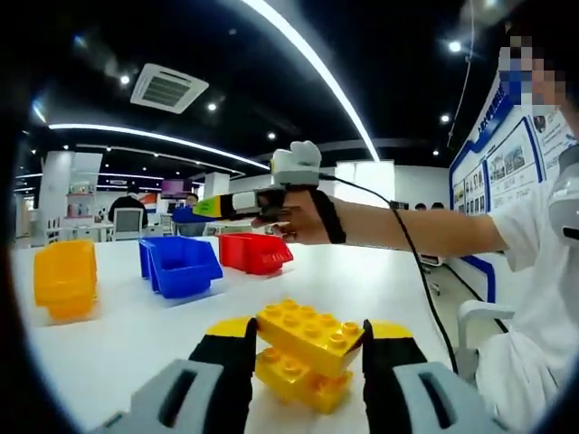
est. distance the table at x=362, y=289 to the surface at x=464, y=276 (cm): 331.0
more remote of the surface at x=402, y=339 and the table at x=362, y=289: table at x=362, y=289
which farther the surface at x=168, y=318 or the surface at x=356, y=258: surface at x=356, y=258
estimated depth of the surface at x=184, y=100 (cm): 172.9
